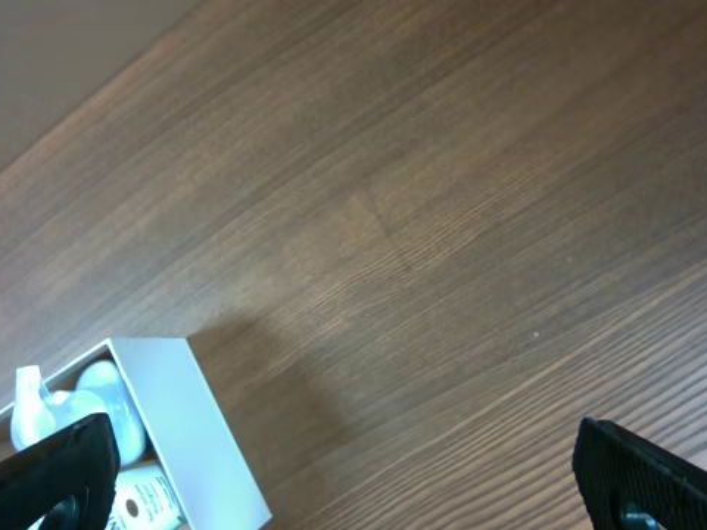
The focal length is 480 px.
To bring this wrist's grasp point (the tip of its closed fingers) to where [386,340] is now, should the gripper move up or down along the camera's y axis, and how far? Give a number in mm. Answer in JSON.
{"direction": "down", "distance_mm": 32}

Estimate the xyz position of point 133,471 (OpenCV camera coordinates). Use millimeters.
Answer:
(-156, 146, 338)

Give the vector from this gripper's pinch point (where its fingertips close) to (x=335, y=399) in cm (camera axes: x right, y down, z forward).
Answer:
(-1.7, 8.5, 32.8)

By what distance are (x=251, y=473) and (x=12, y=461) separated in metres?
0.397

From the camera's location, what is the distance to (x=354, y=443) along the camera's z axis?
0.414 m

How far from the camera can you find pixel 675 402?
359 millimetres

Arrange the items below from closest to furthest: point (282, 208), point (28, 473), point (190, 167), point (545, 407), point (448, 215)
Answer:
point (28, 473), point (545, 407), point (448, 215), point (282, 208), point (190, 167)

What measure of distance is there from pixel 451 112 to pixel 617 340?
0.241 metres

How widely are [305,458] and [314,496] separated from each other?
3.3 cm

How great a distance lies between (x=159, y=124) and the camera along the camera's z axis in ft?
1.684

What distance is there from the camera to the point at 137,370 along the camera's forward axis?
37.8 cm

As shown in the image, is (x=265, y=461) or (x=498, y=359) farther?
(x=265, y=461)

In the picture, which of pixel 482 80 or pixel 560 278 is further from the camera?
pixel 482 80

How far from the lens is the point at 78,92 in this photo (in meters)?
0.529

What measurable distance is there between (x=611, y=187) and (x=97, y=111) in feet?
1.753

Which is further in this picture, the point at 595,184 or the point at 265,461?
the point at 265,461

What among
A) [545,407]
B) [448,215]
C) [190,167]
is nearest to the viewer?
[545,407]

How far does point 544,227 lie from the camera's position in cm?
40.1

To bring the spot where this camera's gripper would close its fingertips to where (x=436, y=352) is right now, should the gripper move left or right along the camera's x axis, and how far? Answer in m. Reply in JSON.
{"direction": "right", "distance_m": 0.071}

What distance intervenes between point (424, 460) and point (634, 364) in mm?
183

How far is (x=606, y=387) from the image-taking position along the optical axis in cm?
37.2

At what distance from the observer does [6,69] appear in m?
0.465

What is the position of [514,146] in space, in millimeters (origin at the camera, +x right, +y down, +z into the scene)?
(142, -104, 417)

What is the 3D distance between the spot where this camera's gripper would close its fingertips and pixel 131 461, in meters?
0.328

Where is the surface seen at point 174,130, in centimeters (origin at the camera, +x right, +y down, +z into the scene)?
(-19.0, -14.3, 50.7)

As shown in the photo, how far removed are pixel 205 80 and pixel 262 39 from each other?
2.95 inches

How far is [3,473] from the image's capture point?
67 mm
